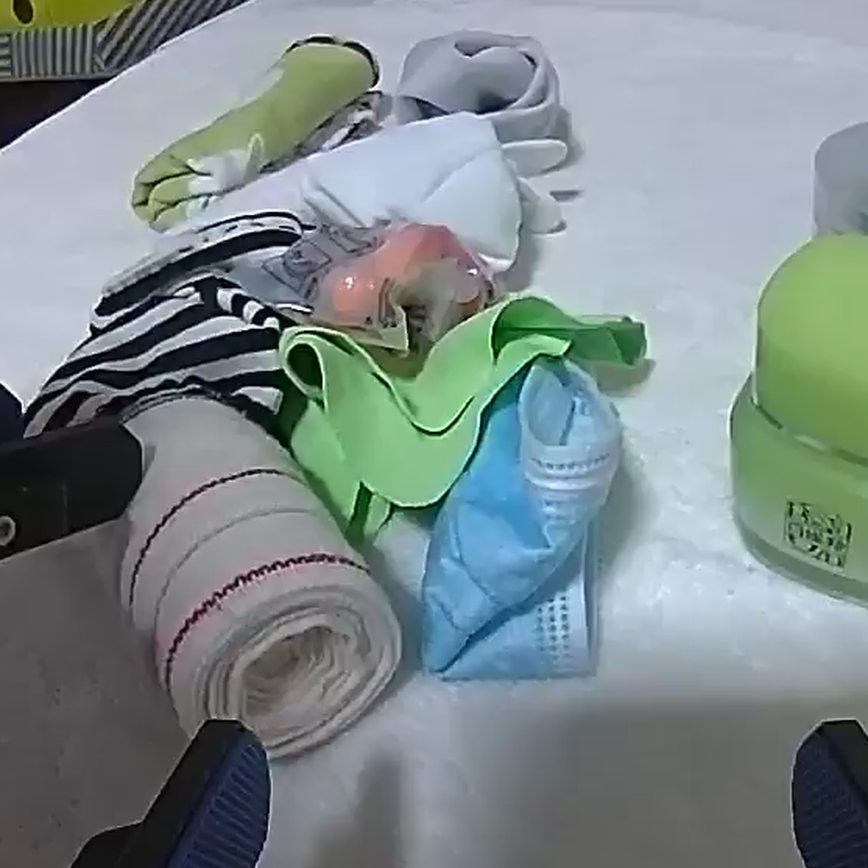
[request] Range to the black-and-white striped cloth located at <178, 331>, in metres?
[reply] ~0.212 metres
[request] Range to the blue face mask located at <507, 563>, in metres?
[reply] ~0.167 metres
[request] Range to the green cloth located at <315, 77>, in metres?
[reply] ~0.349 metres
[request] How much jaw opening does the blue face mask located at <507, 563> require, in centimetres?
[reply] ~2.9 centimetres
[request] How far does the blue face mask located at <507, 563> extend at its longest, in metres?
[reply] ~0.065 metres
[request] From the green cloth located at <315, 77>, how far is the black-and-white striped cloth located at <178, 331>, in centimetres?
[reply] ~18.7 centimetres
